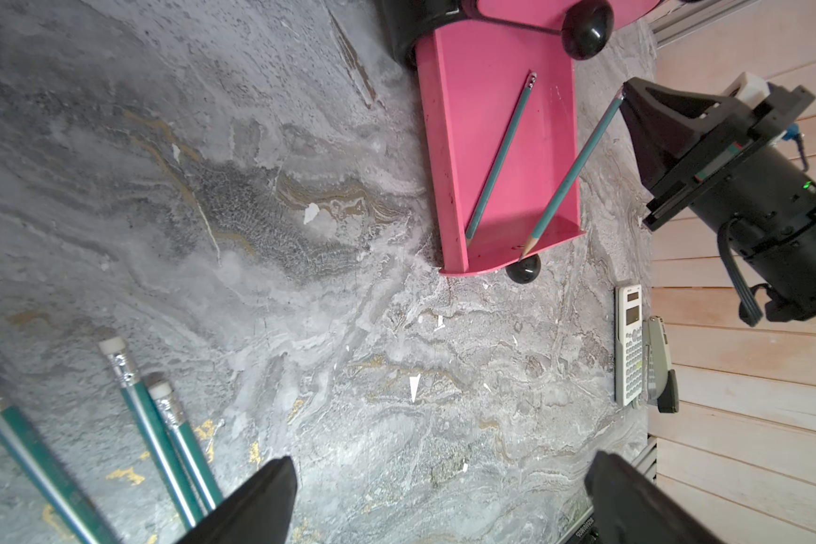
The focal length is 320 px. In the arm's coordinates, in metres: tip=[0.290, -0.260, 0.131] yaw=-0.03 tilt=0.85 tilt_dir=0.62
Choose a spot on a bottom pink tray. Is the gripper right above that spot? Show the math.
Bottom pink tray: pixel (477, 59)
Spot straight below the gripper: (309, 382)
Gap right in the image ≈ 0.115 m
Gap up in the image ≈ 0.212 m
Image right, in the arm's axes = (cos(yaw), sin(yaw)) = (cos(-0.03), sin(-0.03)) = (1.000, -0.030)
Image up, in the arm's axes = (-sin(yaw), cos(yaw)) = (0.030, 1.000)
Move = gap right × image right + gap up × image up = 0.115 × (1.000, -0.030) + 0.212 × (0.030, 1.000) = (0.121, 0.209) m
Target = tip + move = (0.290, -0.260) + (0.121, 0.209) = (0.411, -0.051) m
Distance to move = √(0.121² + 0.209²) = 0.241 m
Lined up (within 0.02 m)? 0.241 ≥ 0.02, so no
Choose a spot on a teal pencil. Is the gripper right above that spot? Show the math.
Teal pencil: pixel (531, 79)
Spot straight below the gripper: (309, 382)
Gap right in the image ≈ 0.177 m
Gap up in the image ≈ 0.220 m
Image right, in the arm's axes = (cos(yaw), sin(yaw)) = (cos(-0.03), sin(-0.03)) = (1.000, -0.030)
Image up, in the arm's axes = (-sin(yaw), cos(yaw)) = (0.030, 1.000)
Move = gap right × image right + gap up × image up = 0.177 × (1.000, -0.030) + 0.220 × (0.030, 1.000) = (0.184, 0.215) m
Target = tip + move = (0.290, -0.260) + (0.184, 0.215) = (0.474, -0.045) m
Distance to move = √(0.184² + 0.215²) = 0.283 m
Lined up (within 0.02 m)? 0.283 ≥ 0.02, so no
